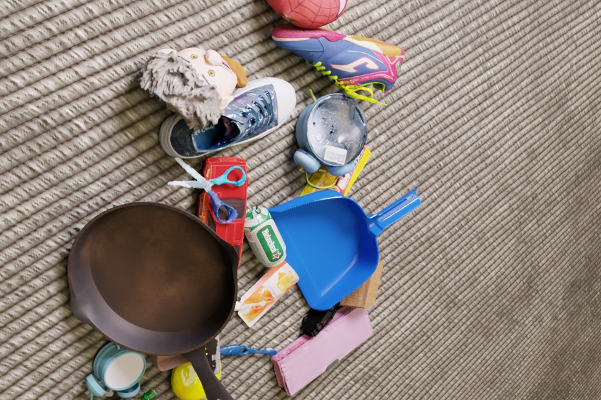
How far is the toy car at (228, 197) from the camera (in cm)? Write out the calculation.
Opposite edges: (246, 165), (238, 262)
Actual span across the line of sight ≈ 15.0 cm
Span in pixels = sqrt((246 - 238)^2 + (262 - 165)^2) = 97 px
Focal length ≈ 590 px
Depth = focal length * actual span / span in pixels = 590 * 15.0 / 97 = 91.2 cm
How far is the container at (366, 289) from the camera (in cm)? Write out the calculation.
Opposite edges: (383, 262), (341, 305)
Actual span across the line of sight ≈ 11.6 cm
Span in pixels = sqrt((383 - 341)^2 + (305 - 262)^2) = 60 px
Depth = focal length * actual span / span in pixels = 590 * 11.6 / 60 = 114.1 cm
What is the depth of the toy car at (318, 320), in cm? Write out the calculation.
Opposite edges: (339, 303), (309, 336)
Actual span across the line of sight ≈ 8.4 cm
Span in pixels = sqrt((339 - 309)^2 + (336 - 303)^2) = 45 px
Depth = focal length * actual span / span in pixels = 590 * 8.4 / 45 = 110.1 cm
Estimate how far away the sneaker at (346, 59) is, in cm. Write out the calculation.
Opposite edges: (272, 38), (399, 69)
Actual span across the line of sight ≈ 20.7 cm
Span in pixels = sqrt((399 - 272)^2 + (69 - 38)^2) = 131 px
Depth = focal length * actual span / span in pixels = 590 * 20.7 / 131 = 93.2 cm
